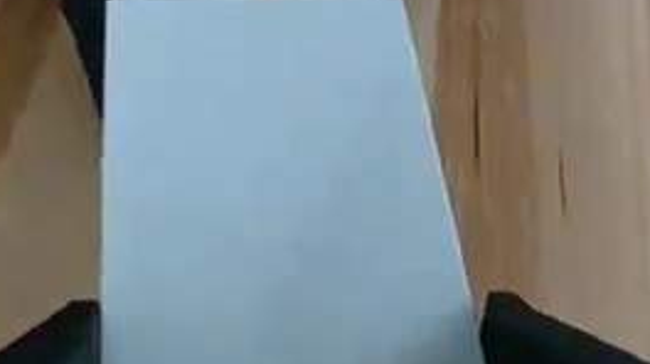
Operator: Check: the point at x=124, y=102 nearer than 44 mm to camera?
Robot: no
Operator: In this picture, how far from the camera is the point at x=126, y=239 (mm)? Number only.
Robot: 99
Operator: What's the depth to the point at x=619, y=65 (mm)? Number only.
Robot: 190
